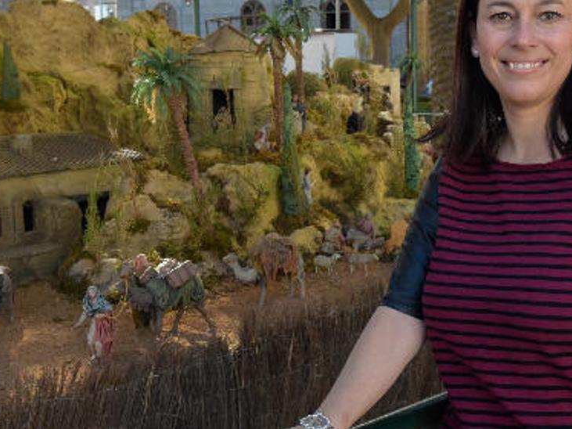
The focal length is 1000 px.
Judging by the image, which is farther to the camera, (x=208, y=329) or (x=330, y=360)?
(x=208, y=329)

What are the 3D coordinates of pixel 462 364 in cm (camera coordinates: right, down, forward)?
(39, 33, 216)

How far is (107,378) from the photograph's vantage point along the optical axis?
7545 mm

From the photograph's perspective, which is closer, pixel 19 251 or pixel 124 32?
pixel 19 251

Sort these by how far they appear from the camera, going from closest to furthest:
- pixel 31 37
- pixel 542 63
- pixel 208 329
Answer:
pixel 542 63 → pixel 208 329 → pixel 31 37

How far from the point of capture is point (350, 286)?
15.0 m

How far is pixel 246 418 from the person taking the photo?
7.72 metres

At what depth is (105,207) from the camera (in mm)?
17302

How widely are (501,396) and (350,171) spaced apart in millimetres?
16137

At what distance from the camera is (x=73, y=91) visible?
18.9 m

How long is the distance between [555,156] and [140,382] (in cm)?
580

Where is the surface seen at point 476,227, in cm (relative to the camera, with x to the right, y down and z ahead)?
(41, 3, 211)

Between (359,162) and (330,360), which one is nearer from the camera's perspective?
(330,360)

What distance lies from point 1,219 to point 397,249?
629 centimetres

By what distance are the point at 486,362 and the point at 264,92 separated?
17718mm

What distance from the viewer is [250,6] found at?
141 feet

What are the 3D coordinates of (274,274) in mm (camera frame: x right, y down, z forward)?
(-169, 875, 14597)

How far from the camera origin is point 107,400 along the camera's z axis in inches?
291

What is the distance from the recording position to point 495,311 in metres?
2.02

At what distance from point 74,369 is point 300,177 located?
9864mm

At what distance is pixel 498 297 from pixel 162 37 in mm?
20278

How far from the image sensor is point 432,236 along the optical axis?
226 cm

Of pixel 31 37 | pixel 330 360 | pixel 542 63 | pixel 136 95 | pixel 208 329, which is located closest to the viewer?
pixel 542 63
